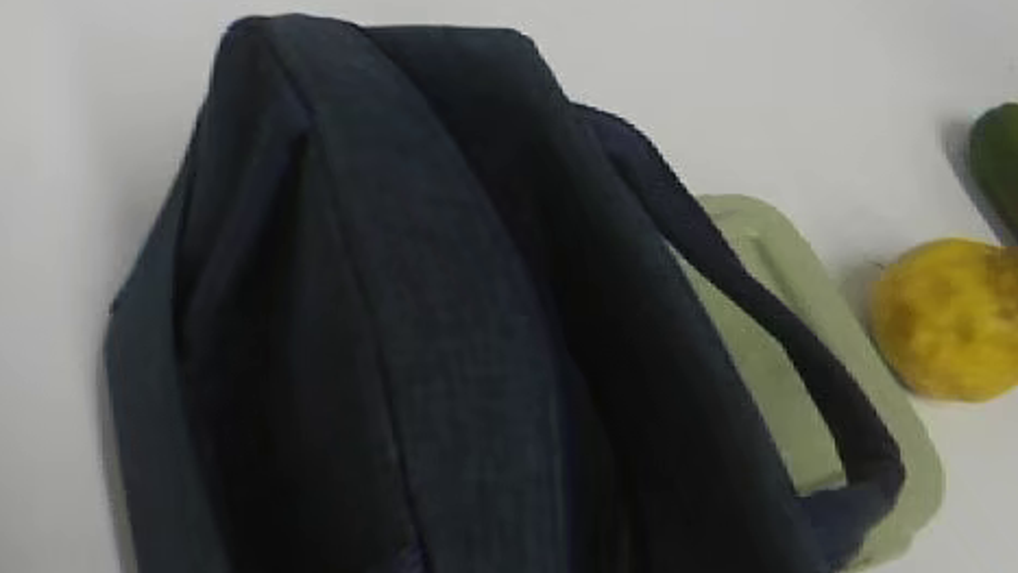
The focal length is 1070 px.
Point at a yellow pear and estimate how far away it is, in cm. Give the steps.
Pixel: (971, 314)
Endpoints: (979, 242), (979, 399)
Apparent span = 399 − 242 = 157 px
Real span ≈ 6.7 cm
Distance = focal length × real span ÷ apparent span = 1070 × 6.7 ÷ 157 = 45.7 cm
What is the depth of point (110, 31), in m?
0.479
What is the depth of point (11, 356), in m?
0.404
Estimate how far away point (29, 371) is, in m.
0.402
